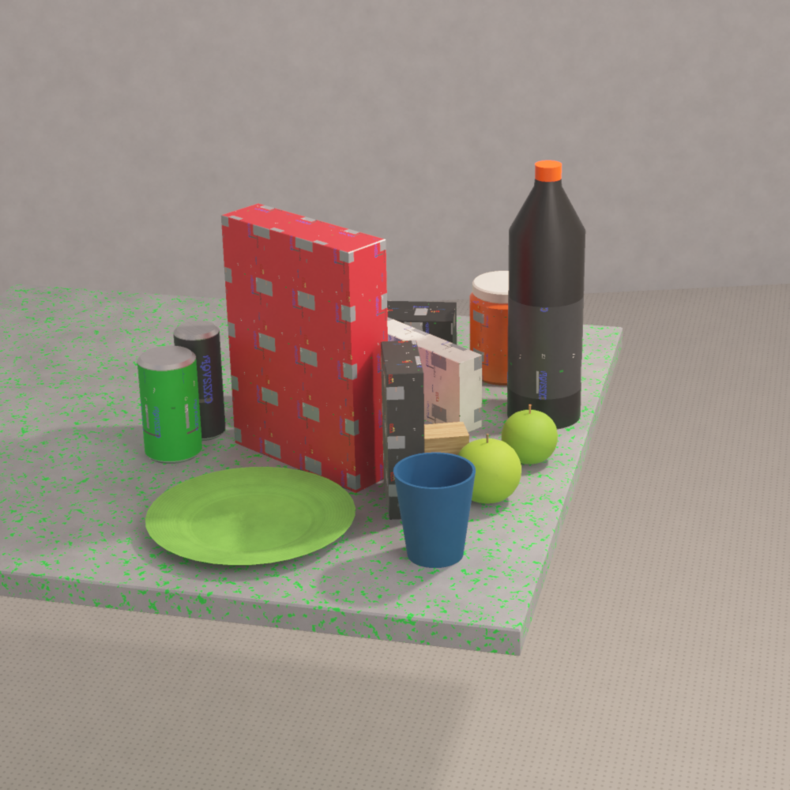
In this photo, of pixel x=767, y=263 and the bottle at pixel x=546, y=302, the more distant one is pixel x=767, y=263.
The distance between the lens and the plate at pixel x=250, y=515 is 1.8 m.
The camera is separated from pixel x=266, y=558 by 1.7 m.
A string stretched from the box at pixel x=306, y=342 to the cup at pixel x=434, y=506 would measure 0.3 m.
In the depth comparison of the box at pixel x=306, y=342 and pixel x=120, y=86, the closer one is the box at pixel x=306, y=342.
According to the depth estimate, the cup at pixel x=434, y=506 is 1.7 m from the camera.
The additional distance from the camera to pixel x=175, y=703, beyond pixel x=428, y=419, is 0.8 m.
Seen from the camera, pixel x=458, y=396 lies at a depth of 2.0 m.
